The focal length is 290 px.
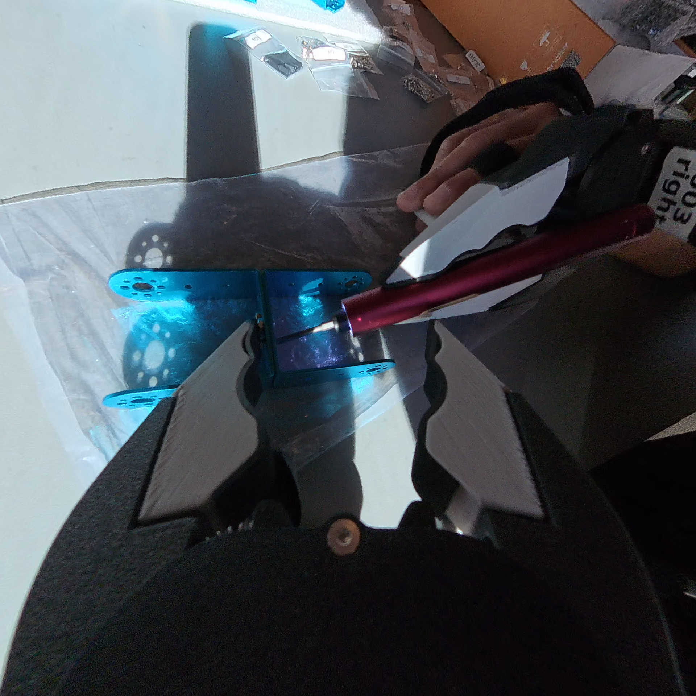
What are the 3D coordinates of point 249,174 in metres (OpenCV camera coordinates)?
(-0.066, -0.117, 0.197)

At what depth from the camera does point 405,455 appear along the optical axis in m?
0.158

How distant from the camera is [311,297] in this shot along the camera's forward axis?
6.87 inches

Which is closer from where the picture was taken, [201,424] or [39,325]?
[201,424]

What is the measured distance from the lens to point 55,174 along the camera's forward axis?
0.155 metres

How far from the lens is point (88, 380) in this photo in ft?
0.413

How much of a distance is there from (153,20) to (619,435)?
1.532ft

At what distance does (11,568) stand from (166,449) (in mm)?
91

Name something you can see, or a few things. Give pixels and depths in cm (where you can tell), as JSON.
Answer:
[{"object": "blue metal bracket", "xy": [241, 290], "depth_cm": 15.5}, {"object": "cardboard box", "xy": [508, 34], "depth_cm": 34.5}, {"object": "clear plastic sheet", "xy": [67, 271]}, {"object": "red electric screwdriver", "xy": [471, 278], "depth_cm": 14.5}]

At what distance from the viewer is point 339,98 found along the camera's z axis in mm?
260

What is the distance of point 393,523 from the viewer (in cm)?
14.3

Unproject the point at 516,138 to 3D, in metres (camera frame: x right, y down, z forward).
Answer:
(0.092, -0.115, 0.160)

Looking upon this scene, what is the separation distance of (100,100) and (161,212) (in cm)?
9.1

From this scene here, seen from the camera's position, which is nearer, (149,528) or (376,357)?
(149,528)

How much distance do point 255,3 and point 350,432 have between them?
1.271ft

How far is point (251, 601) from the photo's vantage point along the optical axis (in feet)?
0.144

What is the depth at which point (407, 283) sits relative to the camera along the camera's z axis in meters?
0.143

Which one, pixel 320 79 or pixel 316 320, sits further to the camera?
pixel 320 79
